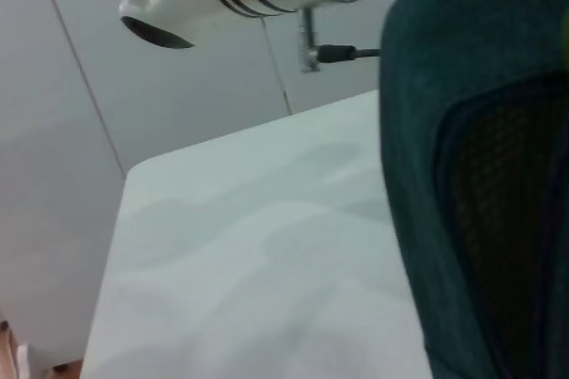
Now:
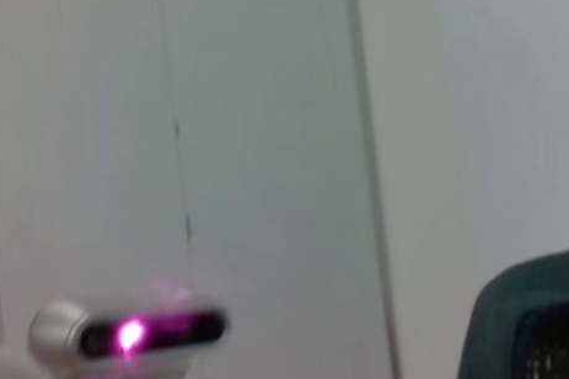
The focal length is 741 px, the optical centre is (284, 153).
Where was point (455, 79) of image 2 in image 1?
out of view
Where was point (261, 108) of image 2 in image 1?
out of view
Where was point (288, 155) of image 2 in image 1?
out of view
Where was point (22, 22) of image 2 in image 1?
out of view
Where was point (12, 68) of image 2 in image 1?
out of view
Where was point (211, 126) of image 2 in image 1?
out of view
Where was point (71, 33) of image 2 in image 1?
out of view
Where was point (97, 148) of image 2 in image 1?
out of view
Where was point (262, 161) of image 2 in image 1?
out of view
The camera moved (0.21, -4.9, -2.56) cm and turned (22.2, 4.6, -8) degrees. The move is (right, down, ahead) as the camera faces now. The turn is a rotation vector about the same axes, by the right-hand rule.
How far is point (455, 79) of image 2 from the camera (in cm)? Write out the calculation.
Match in image 1: out of view, so can't triangulate
Depth by eye ≈ 101.3 cm
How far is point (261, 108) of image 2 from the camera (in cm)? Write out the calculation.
Match in image 1: out of view, so can't triangulate
Depth by eye ≈ 150.7 cm
